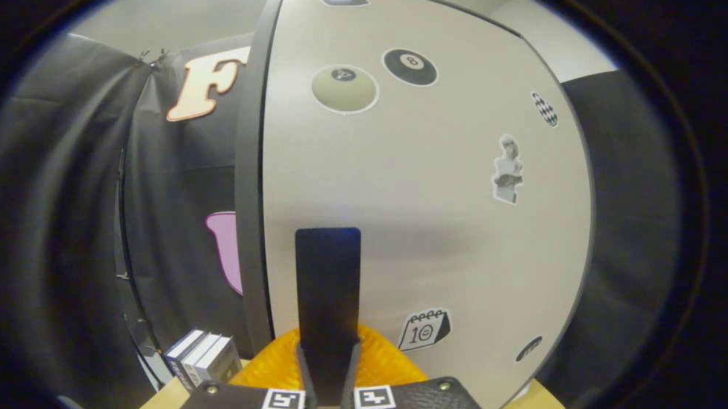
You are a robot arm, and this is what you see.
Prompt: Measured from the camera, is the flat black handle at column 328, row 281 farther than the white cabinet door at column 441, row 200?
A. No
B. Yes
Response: A. No

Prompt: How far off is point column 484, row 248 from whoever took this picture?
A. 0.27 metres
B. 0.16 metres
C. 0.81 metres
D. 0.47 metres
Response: B. 0.16 metres

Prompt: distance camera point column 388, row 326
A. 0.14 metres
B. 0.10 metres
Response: A. 0.14 metres

